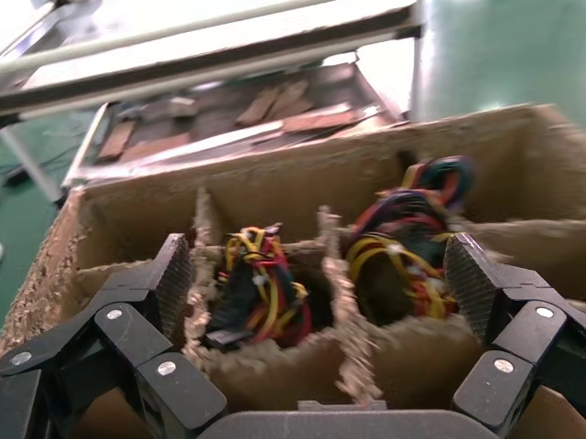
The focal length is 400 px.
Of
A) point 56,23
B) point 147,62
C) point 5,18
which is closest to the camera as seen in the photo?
point 147,62

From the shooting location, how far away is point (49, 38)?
1315 millimetres

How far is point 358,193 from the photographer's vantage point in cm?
35.3

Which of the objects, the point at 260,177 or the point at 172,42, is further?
the point at 172,42

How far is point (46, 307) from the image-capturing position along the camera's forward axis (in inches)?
10.21

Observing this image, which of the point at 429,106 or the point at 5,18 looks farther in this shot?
the point at 5,18

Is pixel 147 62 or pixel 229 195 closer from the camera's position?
pixel 229 195

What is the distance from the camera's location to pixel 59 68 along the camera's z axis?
3.441 ft

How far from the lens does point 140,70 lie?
98.8 centimetres

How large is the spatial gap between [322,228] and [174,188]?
0.137 meters

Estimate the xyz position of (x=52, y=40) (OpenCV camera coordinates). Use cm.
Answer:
(-78.2, -58.2, 128.6)

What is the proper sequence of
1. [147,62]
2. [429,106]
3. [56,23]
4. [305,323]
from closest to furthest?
[305,323] → [147,62] → [56,23] → [429,106]

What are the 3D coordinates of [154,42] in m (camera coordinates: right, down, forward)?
(-0.373, -0.477, 1.071)

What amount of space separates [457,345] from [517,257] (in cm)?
8.8

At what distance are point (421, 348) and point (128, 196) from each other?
26.2cm

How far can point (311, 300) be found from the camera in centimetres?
28.6

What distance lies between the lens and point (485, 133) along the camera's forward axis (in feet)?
1.102

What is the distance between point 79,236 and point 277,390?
19.9 cm

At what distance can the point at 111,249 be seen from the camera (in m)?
0.346

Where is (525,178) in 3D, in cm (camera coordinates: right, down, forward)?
(19.9, -3.5, 34.3)

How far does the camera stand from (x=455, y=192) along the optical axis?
275 millimetres

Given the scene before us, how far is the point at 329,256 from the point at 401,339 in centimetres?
7.5

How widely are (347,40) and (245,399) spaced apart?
3.103 ft
